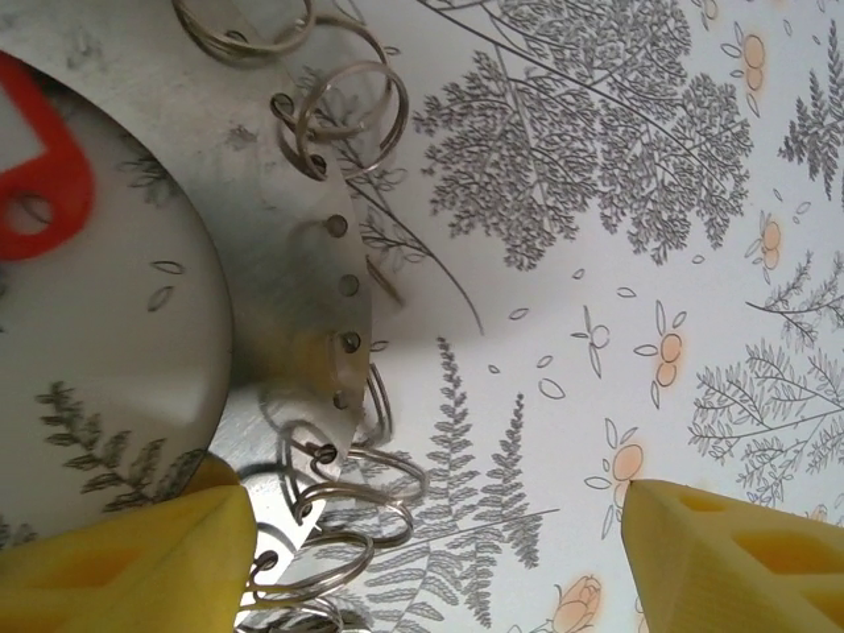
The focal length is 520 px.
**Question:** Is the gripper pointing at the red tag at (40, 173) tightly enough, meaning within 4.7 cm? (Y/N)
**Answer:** N

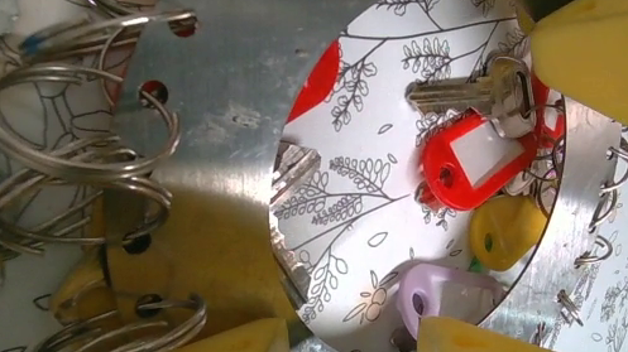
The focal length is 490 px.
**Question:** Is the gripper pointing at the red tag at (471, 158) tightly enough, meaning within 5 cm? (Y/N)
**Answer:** Y

